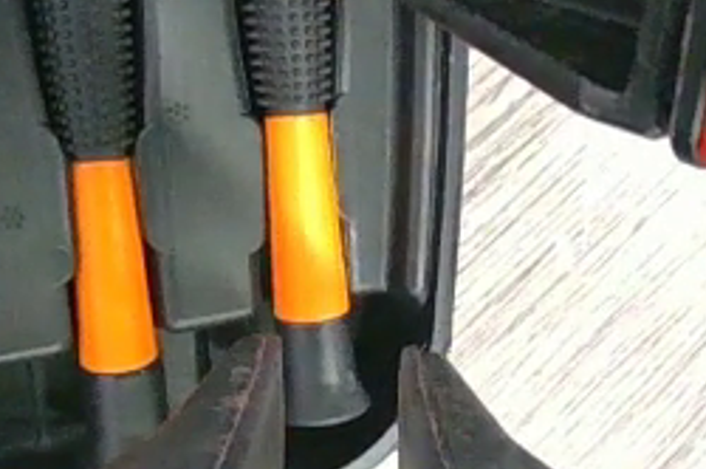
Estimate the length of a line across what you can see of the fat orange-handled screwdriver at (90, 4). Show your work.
Real span ≈ 1.4 cm
Opposite edges: (28, 12), (132, 0)
Span in the image = sqrt((132 - 28)^2 + (12 - 0)^2) = 105 px
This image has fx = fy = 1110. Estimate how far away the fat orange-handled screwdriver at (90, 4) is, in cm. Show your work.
Distance from the camera = focal length * real span / span in the image = 1110 * 1.4 / 105 = 14.8 cm
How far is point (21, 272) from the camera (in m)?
0.156
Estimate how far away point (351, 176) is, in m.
0.174
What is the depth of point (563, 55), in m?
0.108
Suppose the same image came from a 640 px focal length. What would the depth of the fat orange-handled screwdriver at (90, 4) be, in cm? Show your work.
Distance from the camera = focal length * real span / span in the image = 640 * 1.4 / 105 = 8.5 cm
